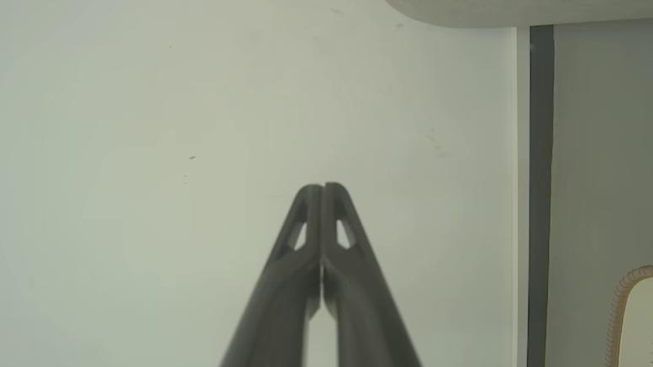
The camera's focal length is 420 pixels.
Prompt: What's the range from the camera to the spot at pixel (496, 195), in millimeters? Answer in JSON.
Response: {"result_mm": 707}

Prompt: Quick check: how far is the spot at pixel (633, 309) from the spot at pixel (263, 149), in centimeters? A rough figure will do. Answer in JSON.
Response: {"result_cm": 51}

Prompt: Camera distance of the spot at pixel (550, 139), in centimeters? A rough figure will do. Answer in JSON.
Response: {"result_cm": 67}

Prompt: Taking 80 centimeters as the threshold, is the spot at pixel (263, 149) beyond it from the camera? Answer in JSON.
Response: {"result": false}

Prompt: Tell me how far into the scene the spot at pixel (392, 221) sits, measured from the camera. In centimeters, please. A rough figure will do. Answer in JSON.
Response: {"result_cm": 70}

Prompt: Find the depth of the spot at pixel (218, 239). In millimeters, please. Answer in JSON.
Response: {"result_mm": 670}

